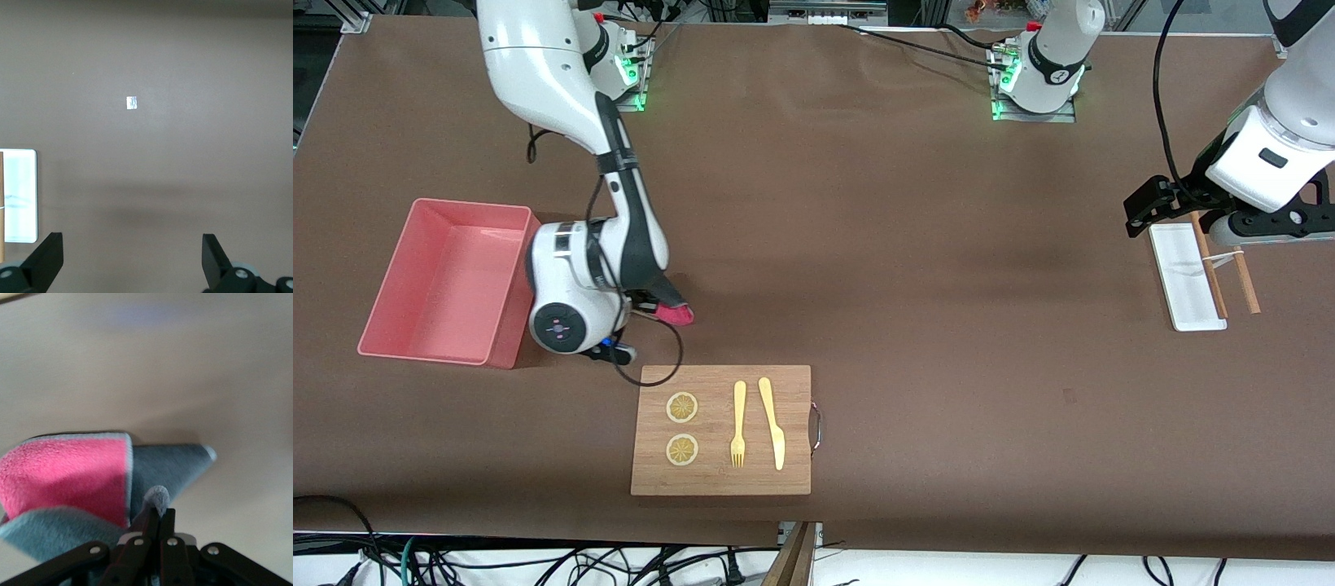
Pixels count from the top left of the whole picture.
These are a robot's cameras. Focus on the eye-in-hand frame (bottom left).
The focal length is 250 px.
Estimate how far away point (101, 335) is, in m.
0.159
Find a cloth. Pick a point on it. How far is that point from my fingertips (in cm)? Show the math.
Where the fingertips would meet: pixel (163, 523), depth ≈ 16.4 cm
Cloth: pixel (68, 476), depth ≈ 19.2 cm
Ahead = object depth - fingertip depth = 19.2 - 16.4 = 2.8 cm
Right of the fingertips ≈ -7.6 cm
Down from the fingertips ≈ -2.6 cm
Distance = sqrt(ahead^2 + right^2 + down^2) = sqrt(2.8^2 + (-7.6)^2 + (-2.6)^2) = 8.5 cm
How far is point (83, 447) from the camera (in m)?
0.192
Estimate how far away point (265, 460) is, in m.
0.245
